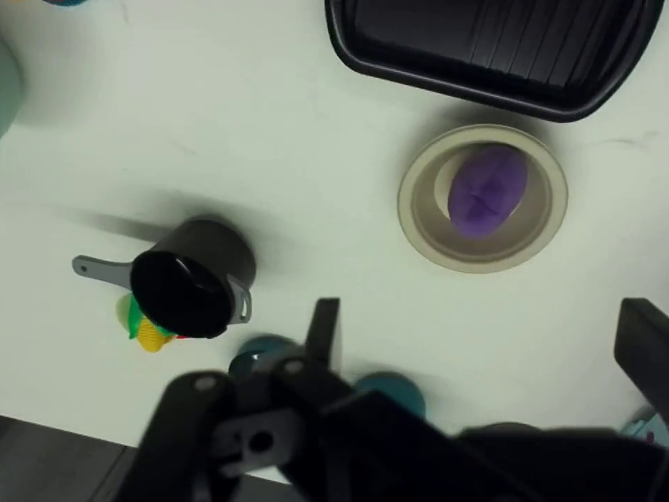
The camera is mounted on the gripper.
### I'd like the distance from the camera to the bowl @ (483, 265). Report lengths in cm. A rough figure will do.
About 52 cm.

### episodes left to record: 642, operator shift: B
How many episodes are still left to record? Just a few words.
642 episodes

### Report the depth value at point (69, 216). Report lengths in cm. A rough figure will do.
About 63 cm.

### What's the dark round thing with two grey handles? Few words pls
a toy cooking pot

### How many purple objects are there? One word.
One

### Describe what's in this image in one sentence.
A gripper is over a white tabletop holding a black pot with grey handles, a beige bowl with a purple object in it, a black tray and some other partly hidden items.

